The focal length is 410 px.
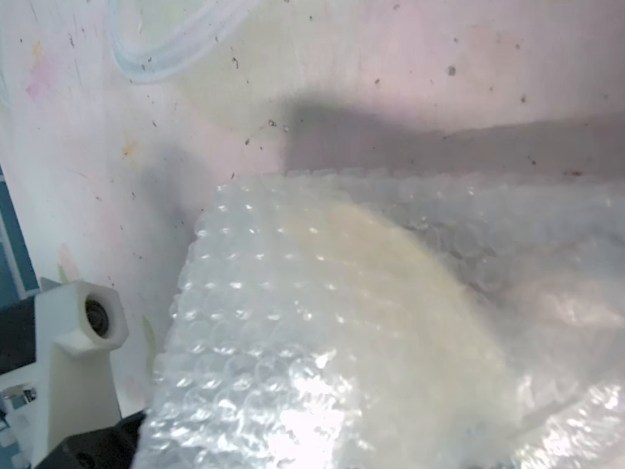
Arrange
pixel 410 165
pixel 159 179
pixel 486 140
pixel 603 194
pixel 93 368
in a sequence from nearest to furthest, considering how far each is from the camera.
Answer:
pixel 603 194 < pixel 486 140 < pixel 410 165 < pixel 93 368 < pixel 159 179

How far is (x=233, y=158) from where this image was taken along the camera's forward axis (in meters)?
0.227

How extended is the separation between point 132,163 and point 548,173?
0.881 ft

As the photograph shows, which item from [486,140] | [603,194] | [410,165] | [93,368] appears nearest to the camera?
[603,194]

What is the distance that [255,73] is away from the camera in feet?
0.661

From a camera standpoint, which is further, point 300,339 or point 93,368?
point 93,368

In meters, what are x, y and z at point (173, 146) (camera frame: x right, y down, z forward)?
(-0.077, -0.048, 0.266)

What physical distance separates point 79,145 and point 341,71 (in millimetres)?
267

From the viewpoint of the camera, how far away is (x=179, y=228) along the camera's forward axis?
283 millimetres

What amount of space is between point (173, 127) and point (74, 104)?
0.131 meters

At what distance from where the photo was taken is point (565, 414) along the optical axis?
12.1 centimetres

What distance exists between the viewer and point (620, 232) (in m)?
0.104

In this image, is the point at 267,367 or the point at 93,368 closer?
the point at 267,367

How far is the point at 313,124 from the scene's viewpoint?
0.182 m

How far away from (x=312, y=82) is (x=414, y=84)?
5.0cm

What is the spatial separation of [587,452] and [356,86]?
0.147m

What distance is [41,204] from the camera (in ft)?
1.484

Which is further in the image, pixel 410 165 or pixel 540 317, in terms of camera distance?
pixel 410 165

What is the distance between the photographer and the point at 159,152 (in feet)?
0.913

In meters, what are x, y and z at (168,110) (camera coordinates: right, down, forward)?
(-0.079, -0.066, 0.260)

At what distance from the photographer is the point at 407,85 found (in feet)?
0.477

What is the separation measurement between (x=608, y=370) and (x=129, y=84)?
0.292m

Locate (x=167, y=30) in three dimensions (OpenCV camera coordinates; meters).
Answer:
(-0.074, -0.101, 0.243)
